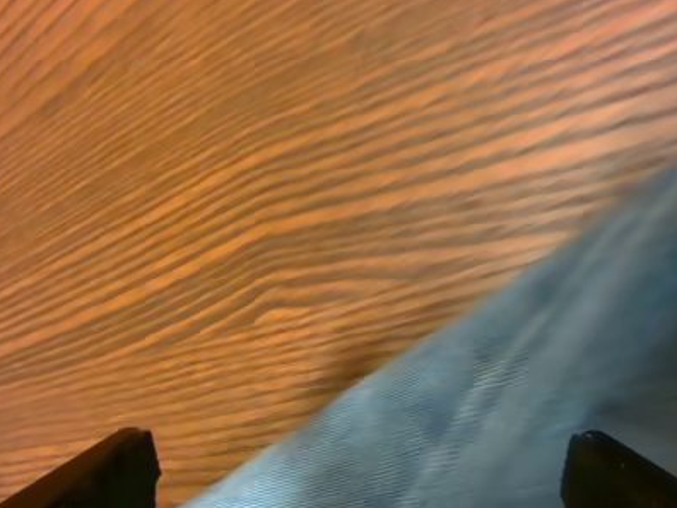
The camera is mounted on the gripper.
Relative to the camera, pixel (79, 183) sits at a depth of 20 cm.
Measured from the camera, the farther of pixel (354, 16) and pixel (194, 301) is pixel (194, 301).
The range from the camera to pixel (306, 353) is 15 cm.
